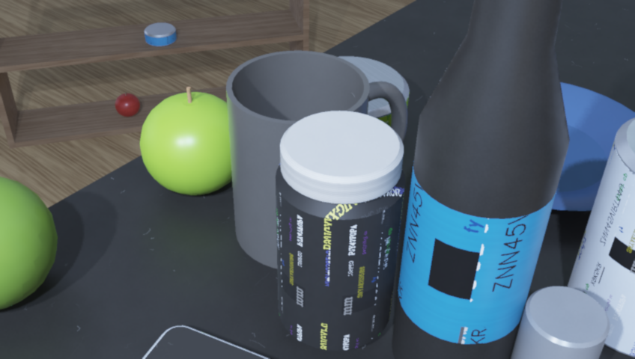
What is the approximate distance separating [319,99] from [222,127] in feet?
0.202

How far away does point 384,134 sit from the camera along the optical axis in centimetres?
33.8

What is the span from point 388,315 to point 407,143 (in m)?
0.176

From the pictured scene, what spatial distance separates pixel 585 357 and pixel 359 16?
255.9 cm

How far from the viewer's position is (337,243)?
1.082 feet

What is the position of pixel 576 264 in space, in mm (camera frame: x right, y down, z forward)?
(139, 46, 398)

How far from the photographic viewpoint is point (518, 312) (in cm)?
33.7

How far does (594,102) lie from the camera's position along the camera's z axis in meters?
0.552

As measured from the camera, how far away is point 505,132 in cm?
27.2

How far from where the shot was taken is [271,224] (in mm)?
409

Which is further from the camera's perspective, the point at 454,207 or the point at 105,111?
the point at 105,111

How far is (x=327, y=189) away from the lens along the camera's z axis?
315mm

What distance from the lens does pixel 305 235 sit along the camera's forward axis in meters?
0.333

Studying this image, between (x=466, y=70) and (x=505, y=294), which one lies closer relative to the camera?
(x=466, y=70)

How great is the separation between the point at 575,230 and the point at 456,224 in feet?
0.635

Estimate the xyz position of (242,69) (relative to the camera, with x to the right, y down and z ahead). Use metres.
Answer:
(-0.041, -0.060, 0.408)

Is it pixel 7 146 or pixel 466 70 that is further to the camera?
pixel 7 146
